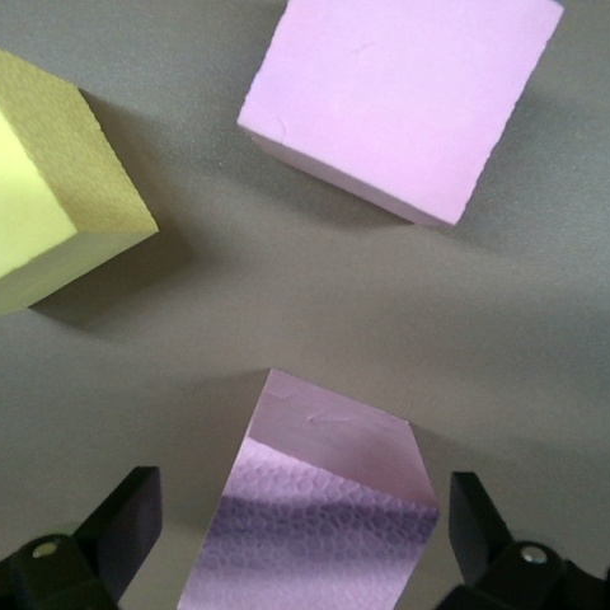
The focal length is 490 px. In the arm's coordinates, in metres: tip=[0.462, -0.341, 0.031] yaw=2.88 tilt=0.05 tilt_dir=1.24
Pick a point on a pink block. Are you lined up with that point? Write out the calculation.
Pink block: pixel (323, 524)
Where the gripper would land: (306, 496)
Gap right in the image ~ 0.007 m
Gap up in the image ~ 0.008 m (as if seen from straight overhead; perspective puts the point's pixel below the landing spot)
Image right, in the arm's axes = (cos(yaw), sin(yaw)) = (cos(2.88), sin(2.88)) = (-0.966, 0.259)
Image up, in the arm's axes = (-sin(yaw), cos(yaw)) = (-0.259, -0.966)
Move = gap right * image right + gap up * image up = 0.007 * (-0.966, 0.259) + 0.008 * (-0.259, -0.966) = (-0.009, -0.006) m
Target = tip + move = (0.462, -0.341) + (-0.009, -0.006) = (0.453, -0.347) m
Distance to move = sqrt((-0.009)**2 + (-0.006)**2) = 0.011 m
Lined up (within 0.02 m)? 0.011 < 0.02, so yes
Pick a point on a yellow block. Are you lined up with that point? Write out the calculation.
Yellow block: pixel (34, 202)
Where the gripper would land: (306, 496)
Gap right in the image ~ -0.067 m
Gap up in the image ~ 0.096 m
Image right, in the arm's axes = (cos(yaw), sin(yaw)) = (cos(2.88), sin(2.88)) = (-0.966, 0.259)
Image up, in the arm's axes = (-sin(yaw), cos(yaw)) = (-0.259, -0.966)
Move = gap right * image right + gap up * image up = -0.067 * (-0.966, 0.259) + 0.096 * (-0.259, -0.966) = (0.040, -0.110) m
Target = tip + move = (0.462, -0.341) + (0.040, -0.110) = (0.502, -0.451) m
Distance to move = sqrt(0.040**2 + (-0.110)**2) = 0.117 m
Lined up (within 0.02 m)? 0.117 >= 0.02, so no
